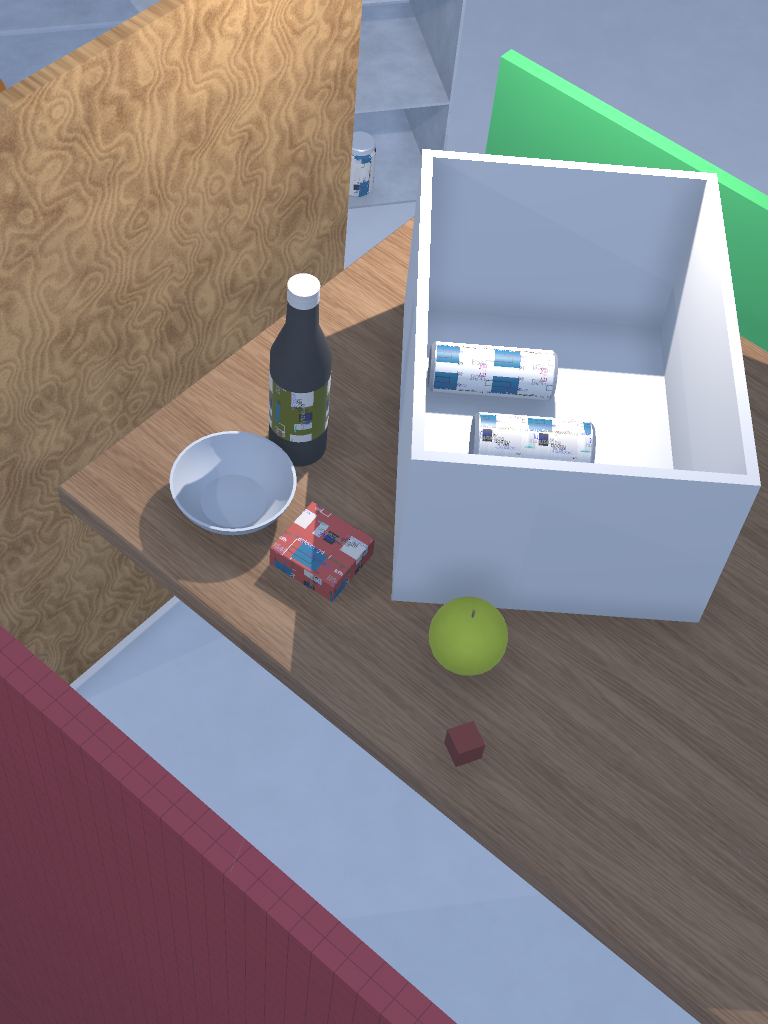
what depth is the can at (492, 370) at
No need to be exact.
155 cm

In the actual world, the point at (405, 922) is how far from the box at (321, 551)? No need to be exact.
81 cm

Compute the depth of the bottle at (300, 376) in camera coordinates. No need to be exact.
141 cm

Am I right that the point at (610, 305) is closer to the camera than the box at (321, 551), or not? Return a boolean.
False

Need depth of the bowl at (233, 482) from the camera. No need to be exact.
150 cm

